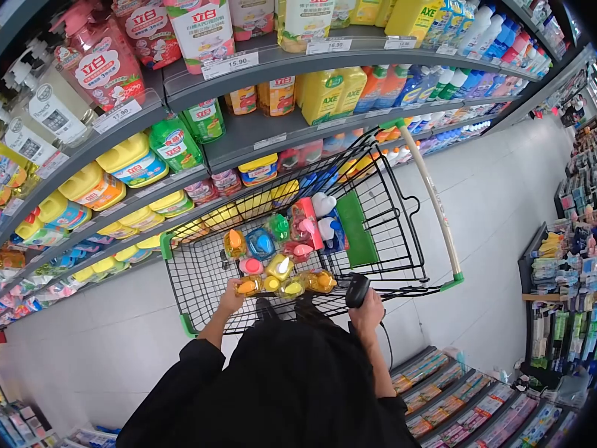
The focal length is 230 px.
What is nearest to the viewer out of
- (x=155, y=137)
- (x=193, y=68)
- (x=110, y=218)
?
(x=193, y=68)

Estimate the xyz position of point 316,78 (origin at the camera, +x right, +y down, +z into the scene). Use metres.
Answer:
(0.051, -0.364, 0.493)

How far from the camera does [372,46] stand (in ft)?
1.221

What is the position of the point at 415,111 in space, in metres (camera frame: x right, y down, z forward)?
(0.502, -0.466, 0.794)

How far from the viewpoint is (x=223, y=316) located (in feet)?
1.852

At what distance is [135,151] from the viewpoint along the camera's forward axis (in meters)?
0.437

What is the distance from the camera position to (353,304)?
0.575m

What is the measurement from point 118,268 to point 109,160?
106.2 centimetres

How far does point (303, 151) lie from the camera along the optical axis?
0.885 metres

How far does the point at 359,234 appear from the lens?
0.800 metres

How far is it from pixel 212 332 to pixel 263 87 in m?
0.649

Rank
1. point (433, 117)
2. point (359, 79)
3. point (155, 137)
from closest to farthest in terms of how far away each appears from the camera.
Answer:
point (155, 137), point (359, 79), point (433, 117)

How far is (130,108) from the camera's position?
27.7 centimetres

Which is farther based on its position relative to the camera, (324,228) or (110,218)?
(324,228)

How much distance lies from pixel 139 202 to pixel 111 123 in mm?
384

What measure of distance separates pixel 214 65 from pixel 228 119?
36.9cm

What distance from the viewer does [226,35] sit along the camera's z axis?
0.885 feet

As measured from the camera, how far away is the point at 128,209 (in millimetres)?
601

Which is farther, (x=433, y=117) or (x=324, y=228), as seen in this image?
(x=433, y=117)

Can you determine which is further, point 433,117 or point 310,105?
point 433,117

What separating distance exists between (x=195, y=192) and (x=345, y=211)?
55.8 cm

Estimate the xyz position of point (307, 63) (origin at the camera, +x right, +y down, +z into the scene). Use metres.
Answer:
(0.025, -0.352, 0.418)

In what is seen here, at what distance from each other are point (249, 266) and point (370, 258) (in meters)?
0.418
